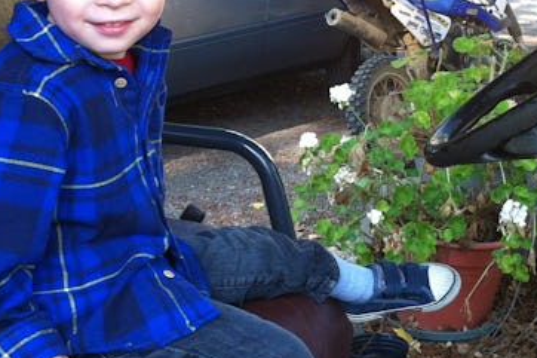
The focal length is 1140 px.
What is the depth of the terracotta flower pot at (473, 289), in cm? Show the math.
Opposite edges: (499, 242), (416, 328)
Actual size ~ 36.2 cm
Apparent size = sqrt((499 - 416)**2 + (328 - 242)**2) = 120 px
Depth = focal length * actual size / apparent size = 1140 * 36.2 / 120 = 343.9 cm
